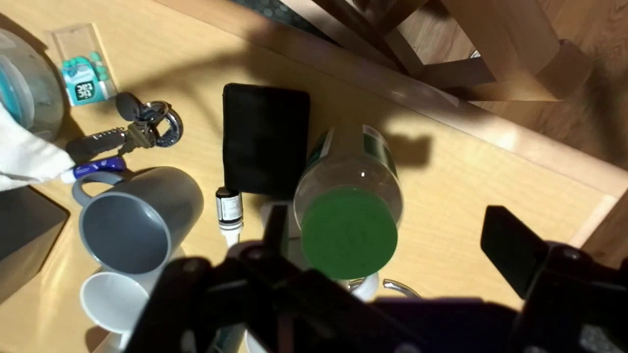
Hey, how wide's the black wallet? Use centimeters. 8.2
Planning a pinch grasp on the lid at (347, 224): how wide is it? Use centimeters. 5.7
